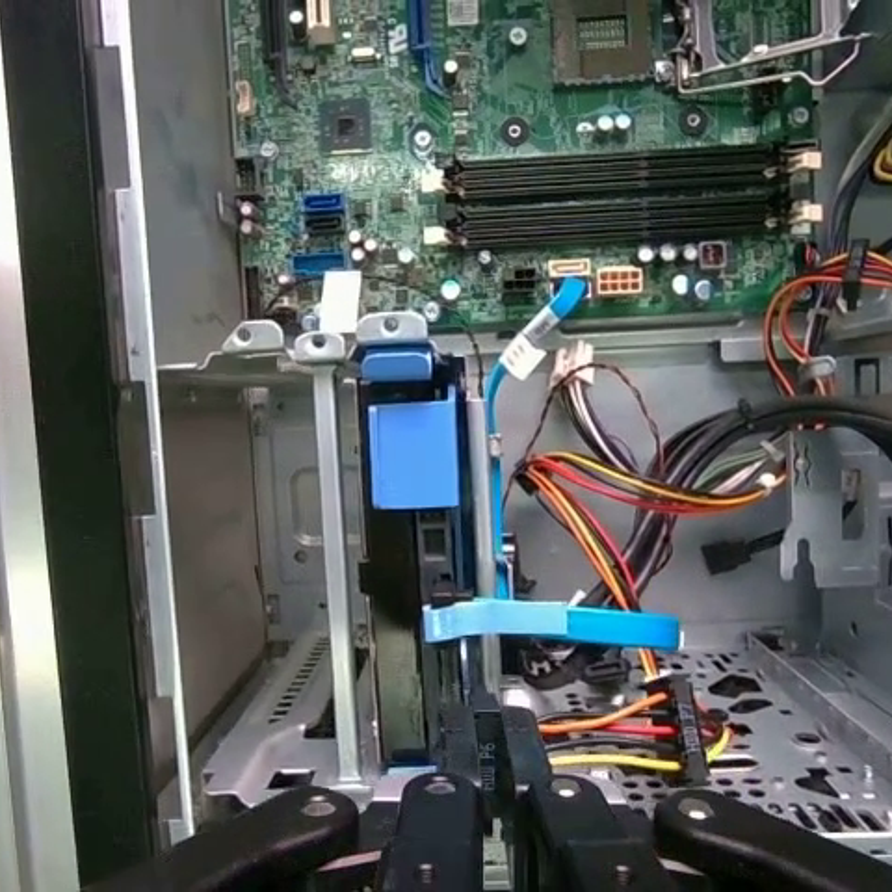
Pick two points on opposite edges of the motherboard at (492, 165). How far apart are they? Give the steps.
Physical size: about 23.2 cm
Edge pixels: (236, 165), (814, 165)
Apparent size = 814 - 236 = 578 px
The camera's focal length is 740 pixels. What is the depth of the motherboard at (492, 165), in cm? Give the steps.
Depth = focal length * physical size / apparent size = 740 * 23.2 / 578 = 29.7 cm
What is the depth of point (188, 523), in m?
0.244
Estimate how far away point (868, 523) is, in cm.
27.2
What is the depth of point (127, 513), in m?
0.169
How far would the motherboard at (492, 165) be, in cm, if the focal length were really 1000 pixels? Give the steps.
Depth = focal length * physical size / apparent size = 1000 * 23.2 / 578 = 40.1 cm
